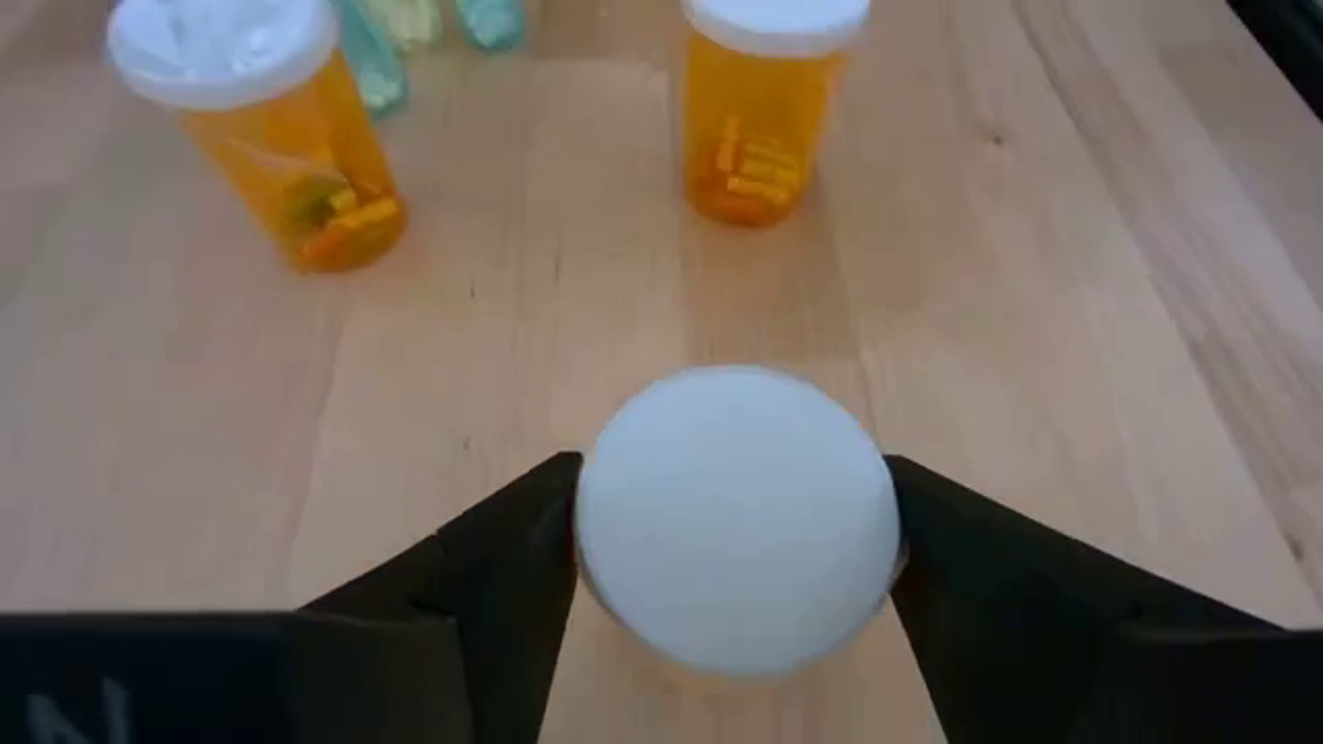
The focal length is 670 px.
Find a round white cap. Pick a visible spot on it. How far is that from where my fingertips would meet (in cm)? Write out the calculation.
Where the fingertips would meet: at (729, 496), depth ≈ 11.0 cm
Round white cap: at (736, 523), depth ≈ 8.9 cm
Ahead = object depth - fingertip depth = 8.9 - 11.0 = -2.1 cm
Right of the fingertips ≈ -0.1 cm
Down from the fingertips ≈ 0.0 cm
Straight-line distance = √(ahead² + right² + down²) = √((-2.1)² + (-0.1)² + 0.0²) = 2.1 cm
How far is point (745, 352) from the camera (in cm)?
18.3
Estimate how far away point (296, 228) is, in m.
0.18
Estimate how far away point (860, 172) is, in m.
0.22
